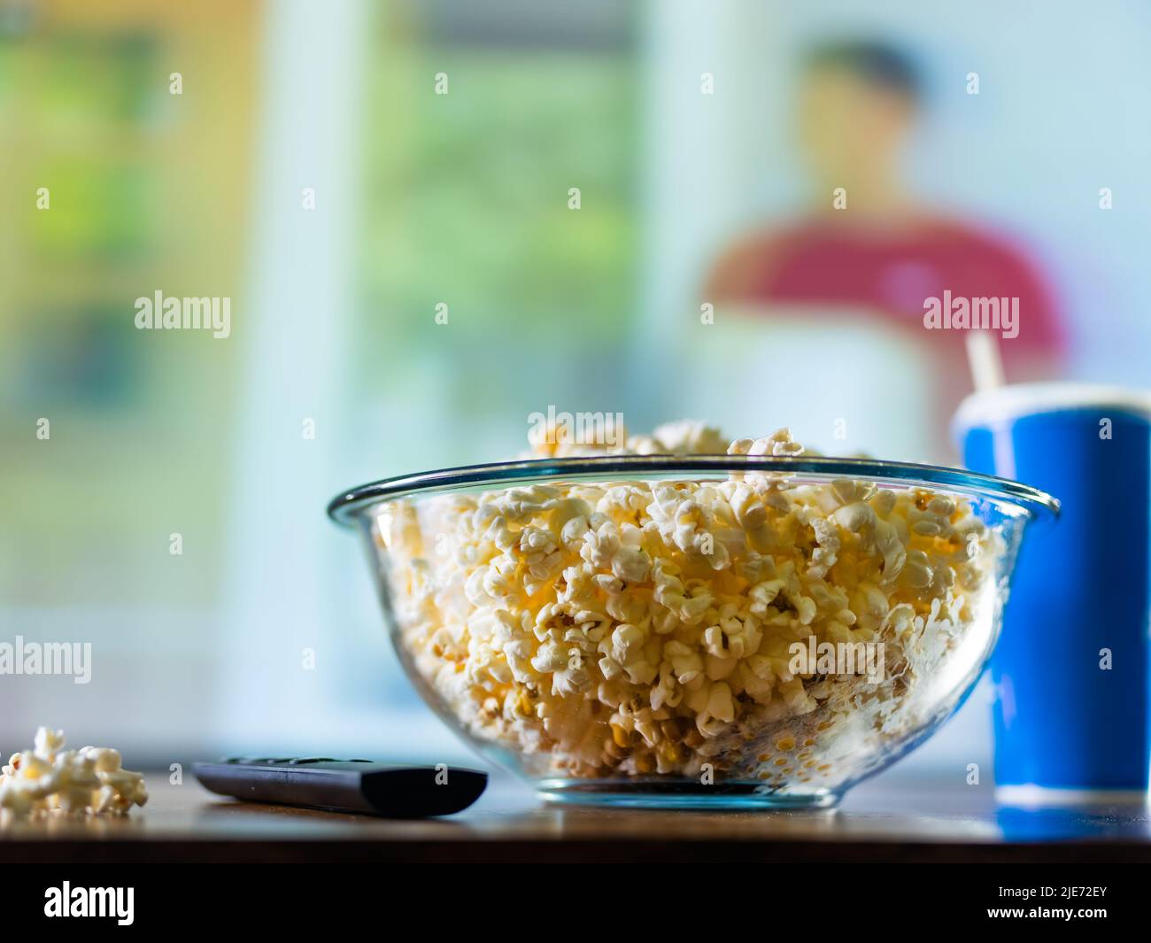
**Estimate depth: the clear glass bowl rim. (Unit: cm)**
62.1

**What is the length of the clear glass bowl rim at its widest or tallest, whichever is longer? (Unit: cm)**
24.9

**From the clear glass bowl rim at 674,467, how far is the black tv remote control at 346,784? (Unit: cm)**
15.0

